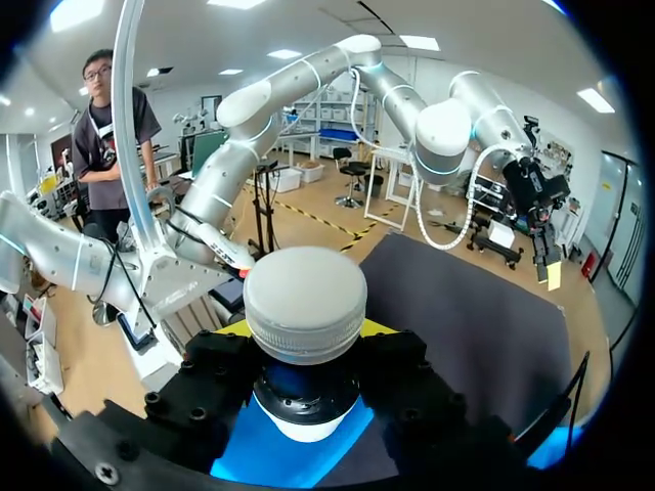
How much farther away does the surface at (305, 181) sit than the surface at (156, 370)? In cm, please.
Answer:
255
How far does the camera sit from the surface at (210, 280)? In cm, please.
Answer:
46
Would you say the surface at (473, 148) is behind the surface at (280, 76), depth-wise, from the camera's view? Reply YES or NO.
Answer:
YES
